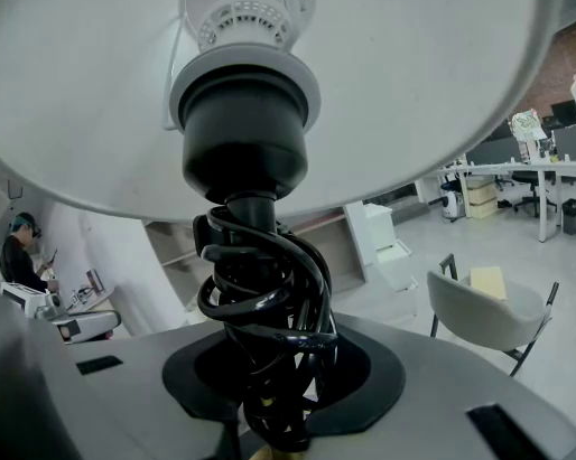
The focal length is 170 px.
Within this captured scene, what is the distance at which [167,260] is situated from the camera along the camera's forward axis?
2.545ft

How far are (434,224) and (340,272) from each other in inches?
94.60

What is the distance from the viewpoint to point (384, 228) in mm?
1082

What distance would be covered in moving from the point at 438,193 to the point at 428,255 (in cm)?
173.8

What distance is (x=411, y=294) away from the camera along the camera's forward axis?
39.92 inches

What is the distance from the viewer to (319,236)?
0.733 metres

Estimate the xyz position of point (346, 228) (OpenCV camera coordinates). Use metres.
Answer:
(0.254, -0.004, 0.709)

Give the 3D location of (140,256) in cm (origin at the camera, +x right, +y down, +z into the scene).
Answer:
(-101.6, 19.2, 95.9)

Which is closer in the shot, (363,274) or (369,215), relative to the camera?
(363,274)

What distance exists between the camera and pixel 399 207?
10.335ft

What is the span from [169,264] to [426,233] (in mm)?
2820

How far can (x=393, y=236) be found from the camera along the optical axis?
3.563ft

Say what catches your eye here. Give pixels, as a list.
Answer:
- black power cord [265,296]

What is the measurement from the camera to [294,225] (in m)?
0.726

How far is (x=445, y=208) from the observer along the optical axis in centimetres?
213.8

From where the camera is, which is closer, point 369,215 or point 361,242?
point 361,242

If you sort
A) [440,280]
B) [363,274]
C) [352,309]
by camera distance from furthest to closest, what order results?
1. [363,274]
2. [352,309]
3. [440,280]

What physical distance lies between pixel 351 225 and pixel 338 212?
0.246 ft
